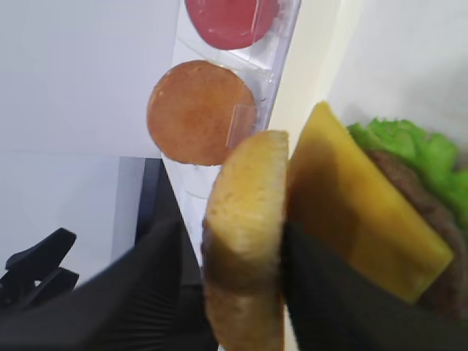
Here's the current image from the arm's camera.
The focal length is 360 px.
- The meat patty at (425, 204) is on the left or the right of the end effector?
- Right.
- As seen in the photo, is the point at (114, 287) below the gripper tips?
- Yes.
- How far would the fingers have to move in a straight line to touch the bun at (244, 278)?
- 1.7 cm.
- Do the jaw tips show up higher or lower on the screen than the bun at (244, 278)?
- Higher.
